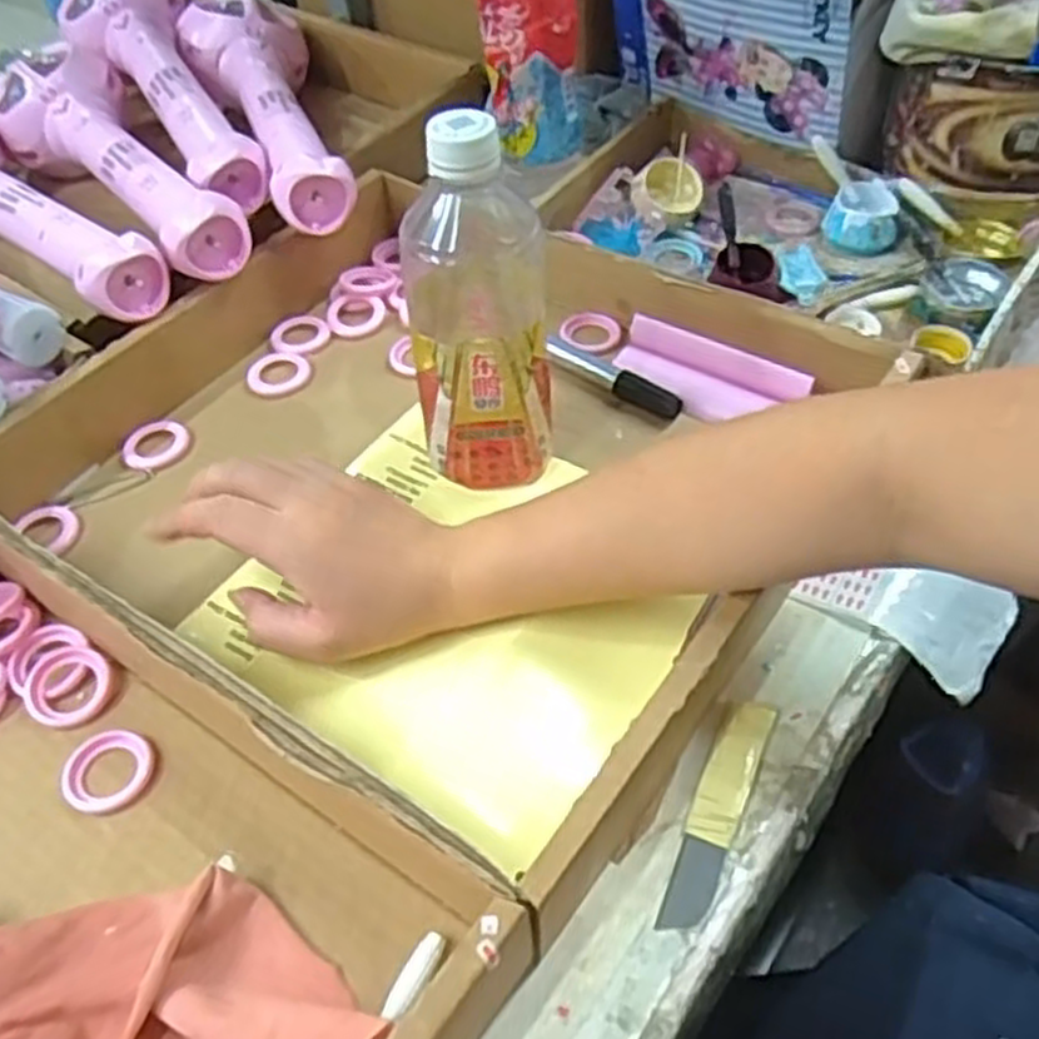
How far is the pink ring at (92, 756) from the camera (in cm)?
41.9
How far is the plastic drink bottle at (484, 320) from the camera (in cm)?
46.0
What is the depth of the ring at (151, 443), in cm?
55.8
